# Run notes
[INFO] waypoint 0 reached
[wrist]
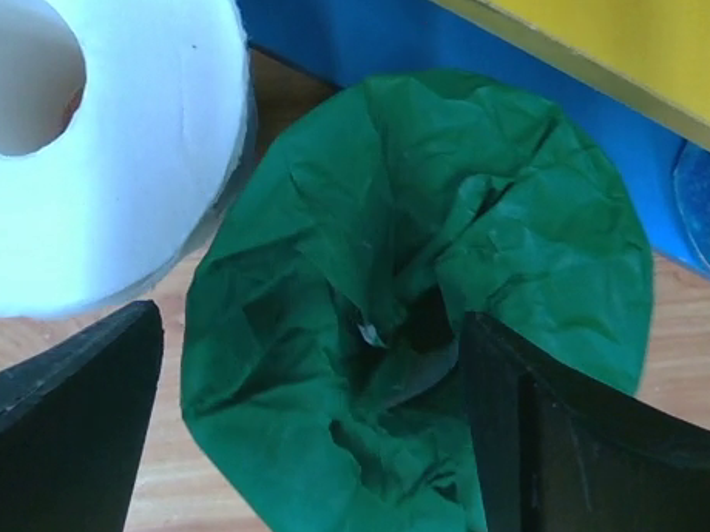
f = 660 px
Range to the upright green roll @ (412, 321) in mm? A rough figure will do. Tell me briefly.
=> Maybe 160 millimeters.
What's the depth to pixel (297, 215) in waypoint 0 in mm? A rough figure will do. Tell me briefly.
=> Looks like 137 millimeters.
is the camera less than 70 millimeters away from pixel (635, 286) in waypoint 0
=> no
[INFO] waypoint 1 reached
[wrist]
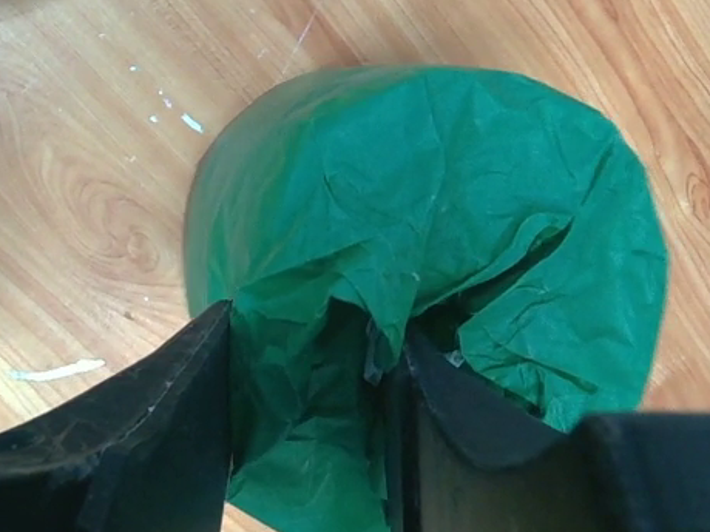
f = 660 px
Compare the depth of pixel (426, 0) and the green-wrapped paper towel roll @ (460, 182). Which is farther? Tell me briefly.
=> Farther: pixel (426, 0)
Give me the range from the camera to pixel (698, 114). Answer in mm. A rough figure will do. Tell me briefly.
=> Looks like 286 millimeters.
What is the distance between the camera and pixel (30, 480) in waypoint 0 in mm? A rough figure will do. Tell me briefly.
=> It's 87 millimeters away.
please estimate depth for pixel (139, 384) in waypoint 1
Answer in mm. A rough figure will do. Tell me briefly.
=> Its depth is about 96 millimeters.
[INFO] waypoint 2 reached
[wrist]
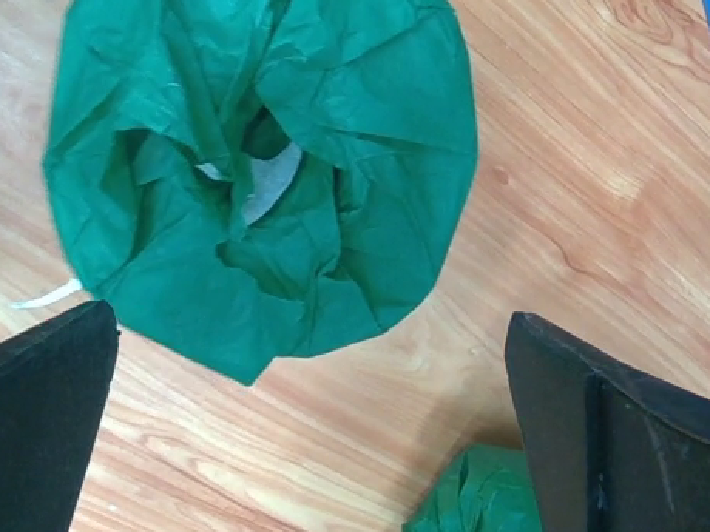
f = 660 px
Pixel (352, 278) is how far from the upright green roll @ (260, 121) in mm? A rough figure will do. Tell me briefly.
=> My estimate is 47 millimeters.
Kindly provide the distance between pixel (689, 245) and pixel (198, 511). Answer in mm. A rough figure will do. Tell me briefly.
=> Around 275 millimeters.
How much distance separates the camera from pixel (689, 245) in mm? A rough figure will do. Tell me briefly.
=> 344 millimeters or so.
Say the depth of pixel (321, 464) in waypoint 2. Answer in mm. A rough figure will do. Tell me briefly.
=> It's roughly 316 millimeters from the lens.
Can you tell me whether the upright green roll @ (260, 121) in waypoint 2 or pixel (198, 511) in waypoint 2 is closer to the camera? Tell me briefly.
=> That would be the upright green roll @ (260, 121) in waypoint 2.
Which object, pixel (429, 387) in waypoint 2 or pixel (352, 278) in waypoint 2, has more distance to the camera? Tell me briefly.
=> The more distant is pixel (429, 387) in waypoint 2.
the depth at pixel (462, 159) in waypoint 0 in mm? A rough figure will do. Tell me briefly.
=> Looks like 145 millimeters.
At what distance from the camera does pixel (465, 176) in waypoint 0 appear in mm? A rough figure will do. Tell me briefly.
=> Approximately 145 millimeters.
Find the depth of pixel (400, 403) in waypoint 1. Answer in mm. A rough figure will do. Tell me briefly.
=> Close to 110 millimeters.
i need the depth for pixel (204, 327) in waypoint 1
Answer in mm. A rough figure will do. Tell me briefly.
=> Maybe 127 millimeters.
